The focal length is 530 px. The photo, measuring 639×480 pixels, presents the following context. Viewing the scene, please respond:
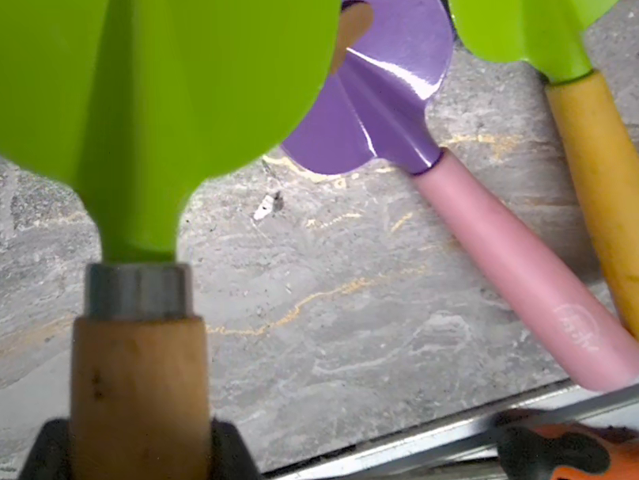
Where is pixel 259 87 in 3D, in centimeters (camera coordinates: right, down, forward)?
(-1.0, -2.4, 9.0)

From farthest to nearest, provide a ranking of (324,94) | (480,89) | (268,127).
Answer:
(480,89)
(324,94)
(268,127)

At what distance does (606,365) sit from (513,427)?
2.53 inches

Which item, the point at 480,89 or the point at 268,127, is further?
the point at 480,89

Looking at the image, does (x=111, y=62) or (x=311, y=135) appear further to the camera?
(x=311, y=135)

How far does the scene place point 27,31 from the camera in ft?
0.236

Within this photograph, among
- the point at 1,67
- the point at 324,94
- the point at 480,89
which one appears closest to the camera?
the point at 1,67

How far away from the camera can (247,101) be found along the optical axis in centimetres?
8.9

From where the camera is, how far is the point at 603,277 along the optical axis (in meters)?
0.256

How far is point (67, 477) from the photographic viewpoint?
7.4 centimetres

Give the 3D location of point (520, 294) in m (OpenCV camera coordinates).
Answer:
(0.068, 0.016, 0.234)

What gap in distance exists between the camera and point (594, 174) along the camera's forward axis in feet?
0.760

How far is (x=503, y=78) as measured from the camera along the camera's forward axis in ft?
0.743

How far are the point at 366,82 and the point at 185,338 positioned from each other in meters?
0.147

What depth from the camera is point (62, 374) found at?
0.216 metres

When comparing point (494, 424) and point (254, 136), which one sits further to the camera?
point (494, 424)

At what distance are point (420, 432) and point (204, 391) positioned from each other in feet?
0.726

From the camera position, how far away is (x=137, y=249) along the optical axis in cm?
8.1

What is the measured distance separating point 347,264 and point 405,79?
7.4 centimetres

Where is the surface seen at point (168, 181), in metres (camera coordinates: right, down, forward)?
(-0.025, -0.009, 0.085)

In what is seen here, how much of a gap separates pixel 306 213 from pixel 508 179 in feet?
0.270

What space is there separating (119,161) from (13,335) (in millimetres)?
160

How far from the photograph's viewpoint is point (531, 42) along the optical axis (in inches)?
8.61
